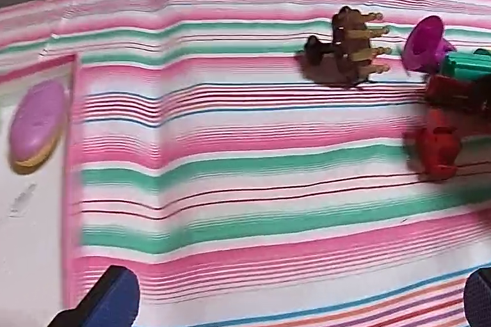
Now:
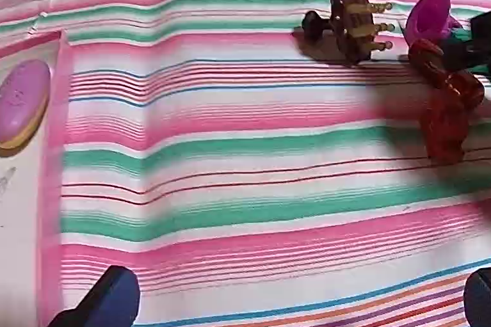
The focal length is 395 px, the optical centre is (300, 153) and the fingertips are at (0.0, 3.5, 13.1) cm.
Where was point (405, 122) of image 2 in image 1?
[403, 140]
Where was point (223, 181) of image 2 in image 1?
[234, 197]
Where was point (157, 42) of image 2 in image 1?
[167, 65]
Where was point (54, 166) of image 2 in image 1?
[72, 183]
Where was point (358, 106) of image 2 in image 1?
[359, 126]
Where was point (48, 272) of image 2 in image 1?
[70, 283]
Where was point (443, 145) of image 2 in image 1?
[438, 161]
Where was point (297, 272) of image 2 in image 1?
[304, 280]
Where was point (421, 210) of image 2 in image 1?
[418, 221]
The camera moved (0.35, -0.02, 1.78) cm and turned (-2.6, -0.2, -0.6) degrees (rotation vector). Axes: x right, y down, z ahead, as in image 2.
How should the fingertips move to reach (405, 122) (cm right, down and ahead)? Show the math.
Match in image 1: (403, 140)
Lens distortion: small
With the camera's turn undone = (403, 140) rotated by (2.6, 0.2, 0.6) degrees = (405, 123)
Disparity in y = 123 − 122 = 1 px, too small to triangulate
Estimated depth ≈ 25.6 cm
Right of the camera ≈ 7.0 cm
Down from the camera ≈ -2.1 cm
From the fingertips = (right, down, depth) − fingertips = (7.0, -2.1, 25.6) − (0.0, 3.5, 13.1) = (7.0, -5.6, 12.5) cm
Is that point where the fingertips would close? no
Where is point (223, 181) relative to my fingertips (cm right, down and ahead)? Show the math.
Match in image 1: (234, 197)
Lens distortion: small
With the camera's turn undone = (234, 197) rotated by (2.6, 0.2, 0.6) degrees = (235, 178)
Disparity in x = 235 − 223 = 12 px
Pixels from centre = 235 − 300 = -65 px
Depth = (focal length × move right − pixels from centre × move ahead) ÷ disparity = (395 × 0.35 − (-65) × 1.78) ÷ 12 = (138.25 − (-115.7)) ÷ 12 = 253.95 ÷ 12 = 21.2 cm
Right of the camera = (x − centre x) × depth ÷ focal length = (223 − 300) × 21.2 ÷ 395 = -4.1 cm
Down from the camera = (y − centre y) × depth ÷ focal length = (181 − 153) × 21.2 ÷ 395 = 1.5 cm
From the fingertips = (right, down, depth) − fingertips = (-4.1, 1.5, 21.2) − (0.0, 3.5, 13.1) = (-4.1, -2.0, 8.1) cm
Is that point where the fingertips would close? no
